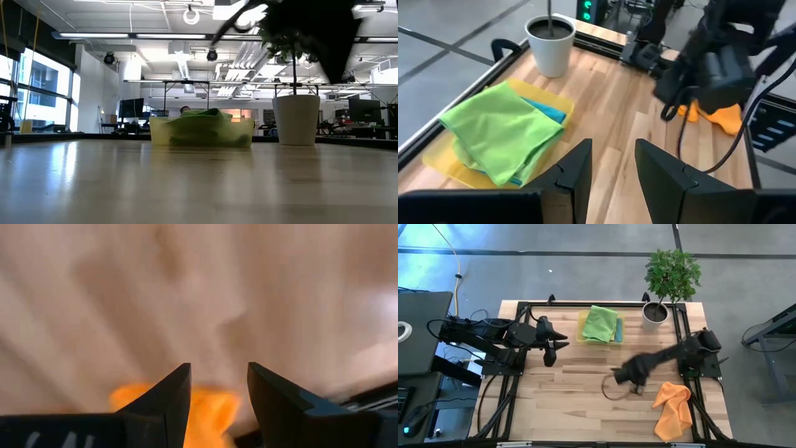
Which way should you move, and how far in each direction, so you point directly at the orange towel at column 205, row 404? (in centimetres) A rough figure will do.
1 centimetre left / 12 centimetres down

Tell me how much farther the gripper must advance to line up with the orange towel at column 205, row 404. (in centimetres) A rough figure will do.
11 centimetres

